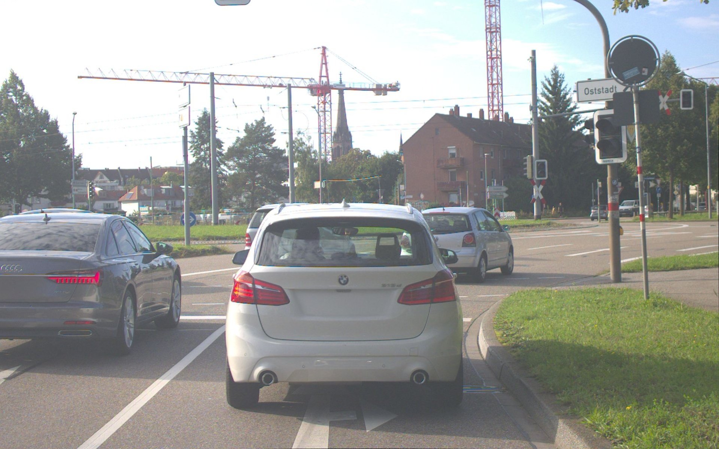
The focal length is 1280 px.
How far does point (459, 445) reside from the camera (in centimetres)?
844

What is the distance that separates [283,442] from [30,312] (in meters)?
4.39

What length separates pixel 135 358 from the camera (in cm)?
1307

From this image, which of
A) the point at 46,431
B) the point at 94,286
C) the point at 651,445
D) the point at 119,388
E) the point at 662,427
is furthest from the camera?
the point at 94,286

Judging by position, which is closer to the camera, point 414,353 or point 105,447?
point 105,447

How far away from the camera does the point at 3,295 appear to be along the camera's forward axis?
39.2 feet

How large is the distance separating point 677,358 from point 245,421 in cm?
414

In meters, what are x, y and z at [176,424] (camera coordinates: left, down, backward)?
(1.29, 1.46, -9.19)

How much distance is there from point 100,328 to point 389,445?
4512 millimetres

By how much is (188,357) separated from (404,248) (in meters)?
4.71

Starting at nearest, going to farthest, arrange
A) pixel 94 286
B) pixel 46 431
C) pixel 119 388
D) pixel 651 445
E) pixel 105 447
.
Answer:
1. pixel 651 445
2. pixel 105 447
3. pixel 46 431
4. pixel 119 388
5. pixel 94 286

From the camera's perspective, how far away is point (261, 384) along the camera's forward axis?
887cm

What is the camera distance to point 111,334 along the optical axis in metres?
12.1

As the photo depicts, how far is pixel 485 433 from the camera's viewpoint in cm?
880

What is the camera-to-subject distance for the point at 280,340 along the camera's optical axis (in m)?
8.92

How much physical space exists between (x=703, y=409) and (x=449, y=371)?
1755mm

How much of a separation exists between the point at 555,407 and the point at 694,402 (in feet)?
3.14

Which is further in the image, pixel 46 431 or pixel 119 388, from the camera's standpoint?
pixel 119 388

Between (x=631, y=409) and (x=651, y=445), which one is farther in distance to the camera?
(x=631, y=409)

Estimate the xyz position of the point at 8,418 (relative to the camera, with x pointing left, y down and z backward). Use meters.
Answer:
(2.55, 1.44, -9.36)

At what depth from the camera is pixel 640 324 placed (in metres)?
14.0

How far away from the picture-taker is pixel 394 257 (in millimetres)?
9296

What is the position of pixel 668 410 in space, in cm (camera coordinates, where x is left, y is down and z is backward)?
(-202, 123, -831)
